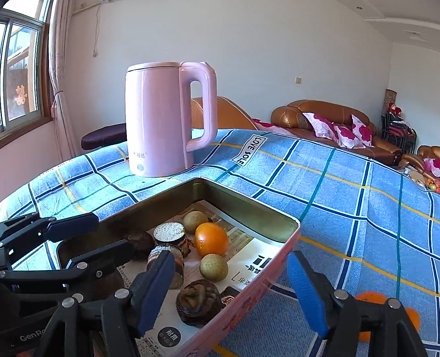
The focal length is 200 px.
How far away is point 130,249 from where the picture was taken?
0.133 metres

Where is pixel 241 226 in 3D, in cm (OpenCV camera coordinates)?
(2.6, 5.8, 23.9)

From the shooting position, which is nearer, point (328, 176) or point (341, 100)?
point (328, 176)

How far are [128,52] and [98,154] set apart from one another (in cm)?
196.3

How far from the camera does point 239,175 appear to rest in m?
0.356

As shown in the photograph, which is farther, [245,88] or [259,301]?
[245,88]

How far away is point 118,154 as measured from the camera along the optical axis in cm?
42.3

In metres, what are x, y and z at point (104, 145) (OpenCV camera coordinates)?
(-1.017, -0.312, 1.548)

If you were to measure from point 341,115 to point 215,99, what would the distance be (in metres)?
2.835

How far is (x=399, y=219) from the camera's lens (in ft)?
0.696

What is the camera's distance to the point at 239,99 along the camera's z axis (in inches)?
89.96

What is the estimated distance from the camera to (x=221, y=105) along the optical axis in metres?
1.227

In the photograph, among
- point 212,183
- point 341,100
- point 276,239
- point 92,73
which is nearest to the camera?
point 276,239

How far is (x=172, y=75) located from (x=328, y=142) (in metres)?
1.949

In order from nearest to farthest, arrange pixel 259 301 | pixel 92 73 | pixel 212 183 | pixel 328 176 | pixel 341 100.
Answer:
pixel 259 301 → pixel 212 183 → pixel 328 176 → pixel 92 73 → pixel 341 100

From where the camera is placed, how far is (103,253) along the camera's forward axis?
0.367 feet

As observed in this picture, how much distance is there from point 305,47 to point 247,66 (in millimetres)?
977

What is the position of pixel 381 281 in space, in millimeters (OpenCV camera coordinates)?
(177, 108, 142)

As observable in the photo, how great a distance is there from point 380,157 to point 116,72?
11.125 ft

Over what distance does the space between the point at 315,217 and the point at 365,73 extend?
12.781 ft

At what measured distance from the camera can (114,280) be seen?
5.44 inches

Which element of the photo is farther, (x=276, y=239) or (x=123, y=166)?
(x=123, y=166)

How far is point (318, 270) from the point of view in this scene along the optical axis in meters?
0.172
